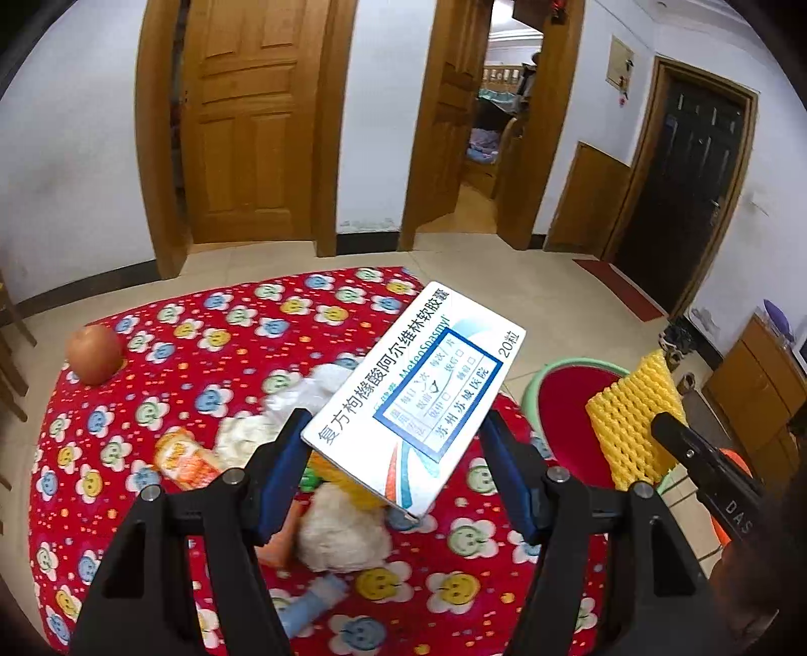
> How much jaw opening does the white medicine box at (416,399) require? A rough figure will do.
5 cm.
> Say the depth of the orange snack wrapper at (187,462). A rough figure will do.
18 cm.
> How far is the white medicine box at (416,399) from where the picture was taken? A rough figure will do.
11 cm.
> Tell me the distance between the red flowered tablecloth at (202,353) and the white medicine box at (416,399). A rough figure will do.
29 cm.
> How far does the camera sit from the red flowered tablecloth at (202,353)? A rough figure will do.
29 cm.
